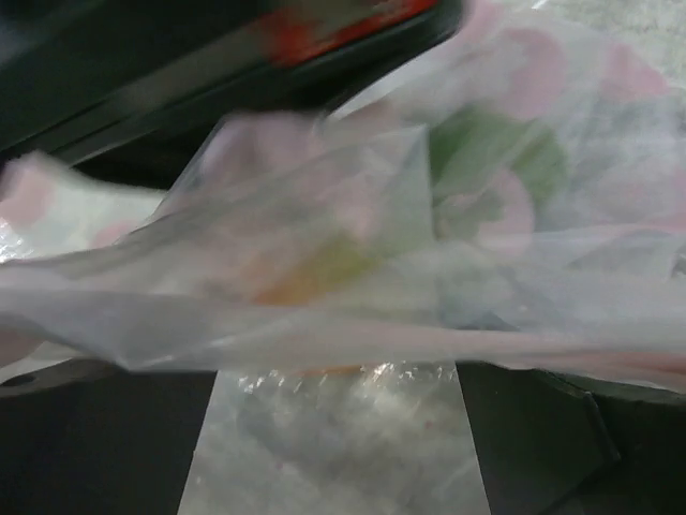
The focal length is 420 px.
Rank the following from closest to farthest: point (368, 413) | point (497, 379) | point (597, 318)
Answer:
1. point (497, 379)
2. point (597, 318)
3. point (368, 413)

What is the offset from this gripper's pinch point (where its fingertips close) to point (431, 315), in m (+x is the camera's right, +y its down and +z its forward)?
(0.035, 0.004, 0.008)

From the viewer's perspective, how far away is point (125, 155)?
11.0cm

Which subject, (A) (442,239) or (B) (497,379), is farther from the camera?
(A) (442,239)

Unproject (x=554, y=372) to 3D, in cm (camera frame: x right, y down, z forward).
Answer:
(3.9, 2.3, 8.1)

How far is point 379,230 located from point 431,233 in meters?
0.021

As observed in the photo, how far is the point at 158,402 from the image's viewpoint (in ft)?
0.320

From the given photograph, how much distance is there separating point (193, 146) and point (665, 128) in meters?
0.161

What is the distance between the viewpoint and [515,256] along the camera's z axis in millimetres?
159

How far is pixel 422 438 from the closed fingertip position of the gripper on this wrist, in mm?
65

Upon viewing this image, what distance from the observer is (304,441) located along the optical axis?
179 mm

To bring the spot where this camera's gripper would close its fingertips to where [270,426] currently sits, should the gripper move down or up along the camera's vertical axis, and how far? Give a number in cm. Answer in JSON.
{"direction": "down", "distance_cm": 5.7}

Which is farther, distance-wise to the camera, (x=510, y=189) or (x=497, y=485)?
(x=510, y=189)

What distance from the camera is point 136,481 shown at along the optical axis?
0.088 metres

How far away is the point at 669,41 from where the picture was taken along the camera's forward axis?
0.153 meters

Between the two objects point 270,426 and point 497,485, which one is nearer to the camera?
point 497,485

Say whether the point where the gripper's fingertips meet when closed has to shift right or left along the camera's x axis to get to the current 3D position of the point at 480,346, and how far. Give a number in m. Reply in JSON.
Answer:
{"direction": "right", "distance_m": 0.040}

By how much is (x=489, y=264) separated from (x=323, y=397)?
88mm

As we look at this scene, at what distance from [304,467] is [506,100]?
17.2 cm

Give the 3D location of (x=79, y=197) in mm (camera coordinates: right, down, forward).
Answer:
(-149, -31, 228)

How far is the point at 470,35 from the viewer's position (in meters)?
0.172

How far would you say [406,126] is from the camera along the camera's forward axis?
0.565ft

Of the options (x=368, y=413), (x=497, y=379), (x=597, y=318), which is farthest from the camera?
(x=368, y=413)

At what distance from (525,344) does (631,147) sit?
101 mm

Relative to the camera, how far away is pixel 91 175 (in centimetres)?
10.8

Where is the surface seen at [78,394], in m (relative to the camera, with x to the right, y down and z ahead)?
(-0.046, 0.023, 0.070)

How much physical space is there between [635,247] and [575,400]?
110 millimetres
